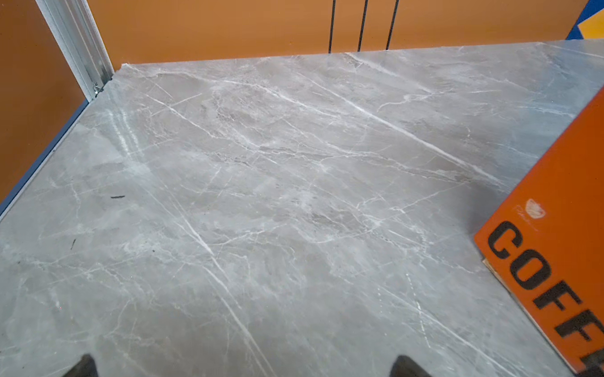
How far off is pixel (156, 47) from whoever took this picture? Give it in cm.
About 40.9 cm.
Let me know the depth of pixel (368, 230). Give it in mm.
About 220 mm.
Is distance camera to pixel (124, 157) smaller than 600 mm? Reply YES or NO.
YES.
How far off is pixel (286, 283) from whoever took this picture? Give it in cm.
About 18.9 cm.
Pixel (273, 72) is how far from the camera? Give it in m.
About 0.371 m.
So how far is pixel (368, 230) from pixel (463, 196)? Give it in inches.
About 3.0 in.
